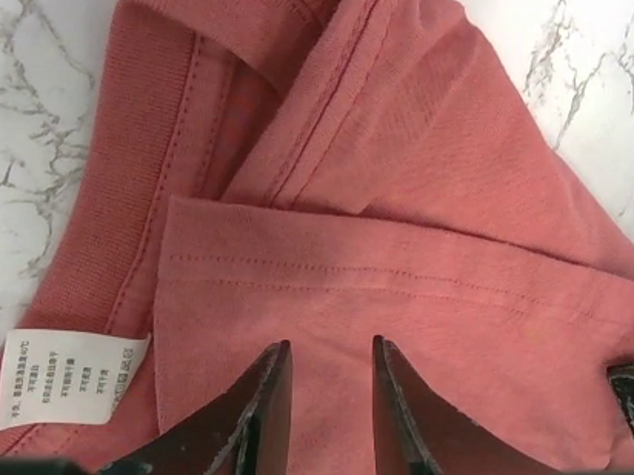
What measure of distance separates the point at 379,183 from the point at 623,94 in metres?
0.115

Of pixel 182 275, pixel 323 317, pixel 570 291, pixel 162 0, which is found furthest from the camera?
pixel 570 291

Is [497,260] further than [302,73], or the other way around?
[497,260]

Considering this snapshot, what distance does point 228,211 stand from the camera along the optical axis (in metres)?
0.147

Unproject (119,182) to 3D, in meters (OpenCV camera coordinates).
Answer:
(-0.046, -0.013, 0.143)

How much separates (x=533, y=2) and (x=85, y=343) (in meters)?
0.161

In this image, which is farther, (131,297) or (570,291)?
(570,291)

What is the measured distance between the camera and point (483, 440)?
8.6cm

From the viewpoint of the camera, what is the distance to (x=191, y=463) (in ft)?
0.249

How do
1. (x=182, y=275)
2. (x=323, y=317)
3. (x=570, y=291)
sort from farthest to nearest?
(x=570, y=291), (x=323, y=317), (x=182, y=275)

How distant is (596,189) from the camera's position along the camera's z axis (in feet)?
0.740

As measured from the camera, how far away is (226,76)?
14.4 centimetres

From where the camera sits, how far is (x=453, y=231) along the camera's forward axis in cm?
18.0

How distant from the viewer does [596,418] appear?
24.5 centimetres

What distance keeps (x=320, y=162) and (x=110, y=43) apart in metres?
0.054

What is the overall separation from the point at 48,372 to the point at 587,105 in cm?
18.9

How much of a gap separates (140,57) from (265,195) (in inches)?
1.64

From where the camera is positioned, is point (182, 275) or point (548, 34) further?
point (548, 34)

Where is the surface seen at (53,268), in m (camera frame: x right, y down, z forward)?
(-0.063, 0.008, 0.146)

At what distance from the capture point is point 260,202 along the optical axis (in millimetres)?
150

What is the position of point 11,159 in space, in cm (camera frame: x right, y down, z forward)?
(-6.8, -1.7, 13.6)

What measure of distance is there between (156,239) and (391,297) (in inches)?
2.75

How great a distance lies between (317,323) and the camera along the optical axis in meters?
0.171
